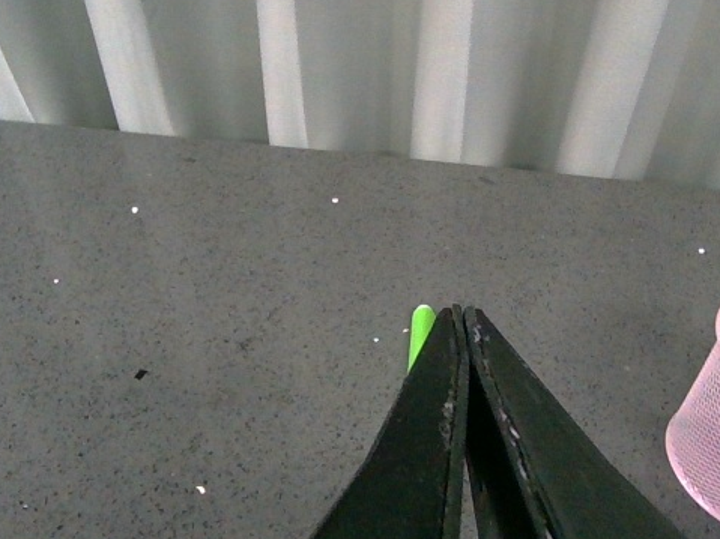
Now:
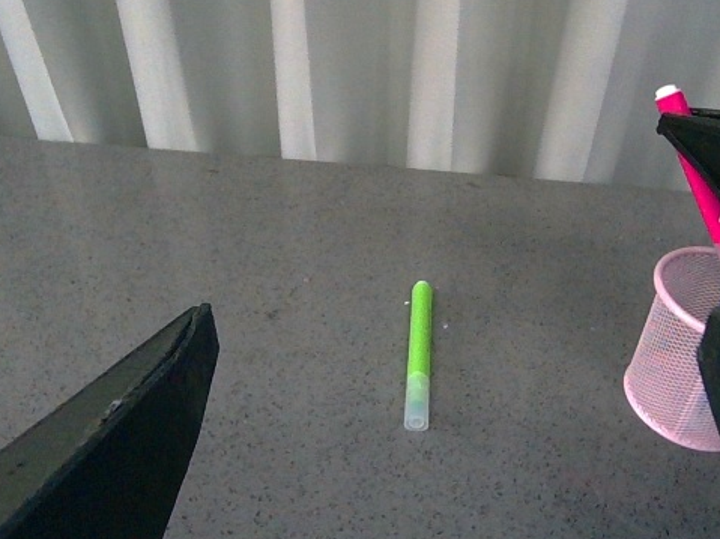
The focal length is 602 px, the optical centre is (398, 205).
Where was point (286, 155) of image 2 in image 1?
[273, 141]
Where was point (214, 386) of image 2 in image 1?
[168, 440]
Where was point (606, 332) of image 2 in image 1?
[643, 372]
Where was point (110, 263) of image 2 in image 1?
[60, 274]
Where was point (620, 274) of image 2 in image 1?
[657, 295]
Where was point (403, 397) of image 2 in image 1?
hidden
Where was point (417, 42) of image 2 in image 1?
[424, 15]
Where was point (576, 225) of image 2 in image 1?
[604, 233]
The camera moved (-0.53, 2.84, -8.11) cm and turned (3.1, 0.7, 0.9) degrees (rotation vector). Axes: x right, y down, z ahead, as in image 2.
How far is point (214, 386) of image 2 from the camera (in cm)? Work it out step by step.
Match in image 1: (168, 440)
Lens distortion: small
With the camera's turn undone = (168, 440) rotated by (-3.1, -0.7, -0.9) degrees = (158, 483)
Shift in y = 483 − 386 = 97 px
Pixels from centre = 483 − 205 = 278 px
Depth = (focal length × move down − pixels from centre × move ahead) ÷ shift = (602 × 2.84 − 278 × (-8.11)) ÷ 97 = (1709.68 − (-2254.58)) ÷ 97 = 3964.26 ÷ 97 = 40.9 cm
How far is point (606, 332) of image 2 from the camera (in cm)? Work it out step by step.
Match in image 1: (643, 372)
Lens distortion: small
With the camera's turn undone = (643, 372) rotated by (-3.1, -0.7, -0.9) degrees = (641, 403)
Shift in y = 403 − 332 = 71 px
Pixels from centre = 403 − 205 = 198 px
Depth = (focal length × move down − pixels from centre × move ahead) ÷ shift = (602 × 2.84 − 198 × (-8.11)) ÷ 71 = (1709.68 − (-1605.78)) ÷ 71 = 3315.46 ÷ 71 = 46.7 cm
